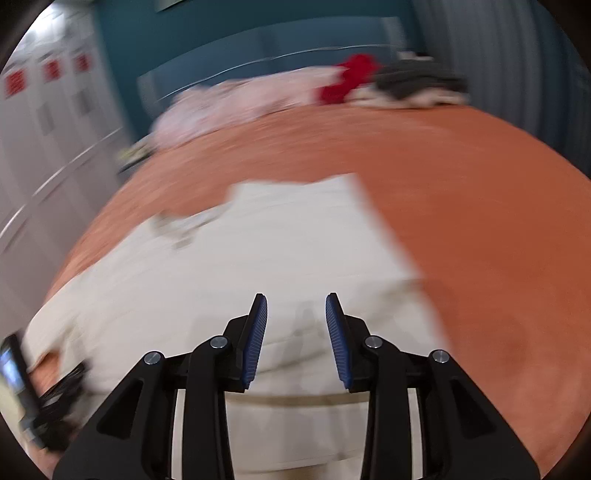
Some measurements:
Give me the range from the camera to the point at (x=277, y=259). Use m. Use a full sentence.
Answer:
The point at (x=277, y=259) lies at roughly 0.221 m from the camera.
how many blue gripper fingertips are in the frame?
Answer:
Two
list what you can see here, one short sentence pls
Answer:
A bed with an orange cover, a white garment or cloth laid on it, a pile of fabric by the headboard, pale cabinets, a curtain, and black gripper fingers with blue tips.
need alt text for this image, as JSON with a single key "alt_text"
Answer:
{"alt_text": "Wrist camera view of a two-fingered gripper in front of a white cloth item spread on an orange-covered bed"}
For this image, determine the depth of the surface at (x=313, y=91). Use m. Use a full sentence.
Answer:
The image puts the surface at (x=313, y=91) at a depth of 0.966 m.
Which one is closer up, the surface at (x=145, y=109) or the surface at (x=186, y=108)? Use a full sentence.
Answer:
Of the surface at (x=145, y=109) and the surface at (x=186, y=108), the lower depth value goes to the surface at (x=186, y=108).
